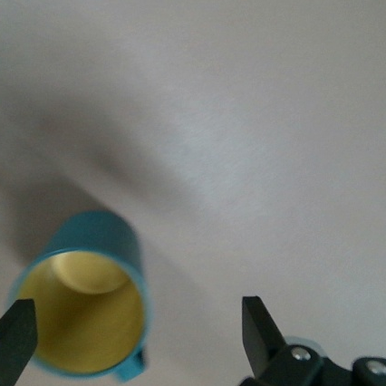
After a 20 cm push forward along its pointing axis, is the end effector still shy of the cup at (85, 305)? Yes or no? no
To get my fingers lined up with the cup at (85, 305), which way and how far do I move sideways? left 5.0 cm
